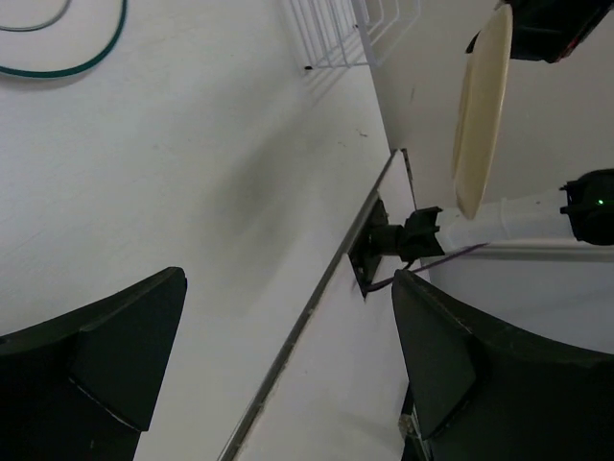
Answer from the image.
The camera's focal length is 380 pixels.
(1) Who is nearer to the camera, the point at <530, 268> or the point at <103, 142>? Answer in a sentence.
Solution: Checking the point at <530, 268> against the point at <103, 142>, the one with less depth is the point at <103, 142>.
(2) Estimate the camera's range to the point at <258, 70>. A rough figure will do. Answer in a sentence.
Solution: The point at <258, 70> appears at a camera distance of 472 mm.
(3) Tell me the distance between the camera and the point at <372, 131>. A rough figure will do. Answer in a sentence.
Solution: Measured from the camera, the point at <372, 131> is 790 mm away.
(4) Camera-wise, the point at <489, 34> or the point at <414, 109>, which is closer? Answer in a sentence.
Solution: Comparing the point at <489, 34> with the point at <414, 109>, the nearer to the camera is the point at <489, 34>.
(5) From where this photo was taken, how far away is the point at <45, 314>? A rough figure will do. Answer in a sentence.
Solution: From the viewpoint of this photo, the point at <45, 314> is 265 mm away.
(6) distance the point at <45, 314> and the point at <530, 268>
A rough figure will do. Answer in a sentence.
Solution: The segment joining the point at <45, 314> and the point at <530, 268> has a length of 1094 mm.
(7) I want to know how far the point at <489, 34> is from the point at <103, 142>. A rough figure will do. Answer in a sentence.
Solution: The point at <489, 34> and the point at <103, 142> sit about 292 mm from each other.
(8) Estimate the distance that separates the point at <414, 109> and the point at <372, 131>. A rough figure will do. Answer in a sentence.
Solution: The actual distance between the point at <414, 109> and the point at <372, 131> is close to 149 mm.
